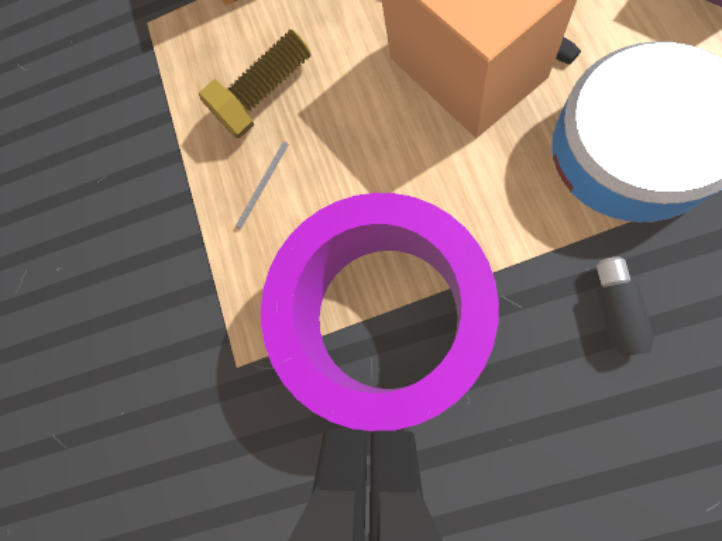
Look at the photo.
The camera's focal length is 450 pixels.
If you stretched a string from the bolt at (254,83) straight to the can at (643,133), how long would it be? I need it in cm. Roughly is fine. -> 21 centimetres
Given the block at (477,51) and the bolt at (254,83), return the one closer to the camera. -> The block
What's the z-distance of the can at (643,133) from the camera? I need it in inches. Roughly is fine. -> 8 inches
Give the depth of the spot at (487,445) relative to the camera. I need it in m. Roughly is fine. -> 0.22 metres
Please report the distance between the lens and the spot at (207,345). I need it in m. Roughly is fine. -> 0.26 metres
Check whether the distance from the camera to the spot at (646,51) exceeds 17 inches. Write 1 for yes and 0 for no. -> 0
